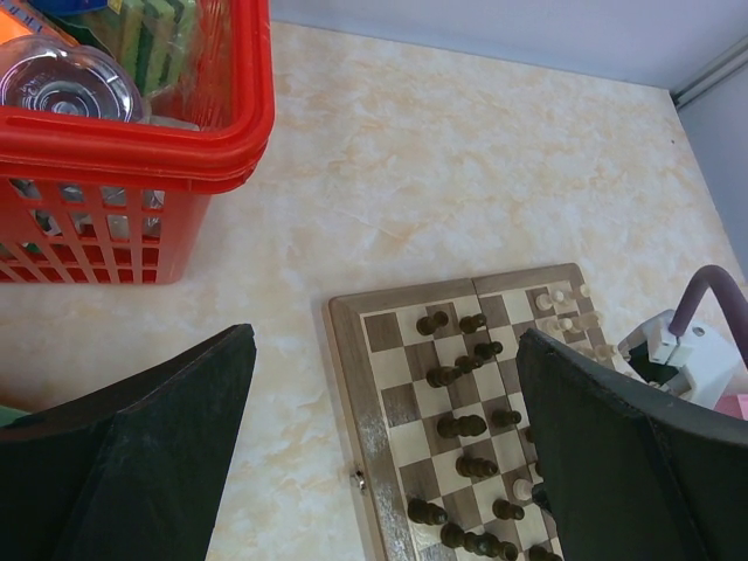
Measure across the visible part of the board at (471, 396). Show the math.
Real size ≈ 21.4 cm
Opposite edges: (455, 281), (491, 532)
Apparent size = √((491 - 455)² + (532 - 281)²) = 254 px
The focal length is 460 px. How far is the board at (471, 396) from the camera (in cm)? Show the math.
Distance = focal length × real size / apparent size = 460 × 21.4 / 254 = 38.8 cm
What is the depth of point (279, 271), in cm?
39.8
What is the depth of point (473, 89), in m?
0.563
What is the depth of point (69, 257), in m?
0.270
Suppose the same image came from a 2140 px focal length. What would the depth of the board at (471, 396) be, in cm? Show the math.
Distance = focal length × real size / apparent size = 2140 × 21.4 / 254 = 180.3 cm
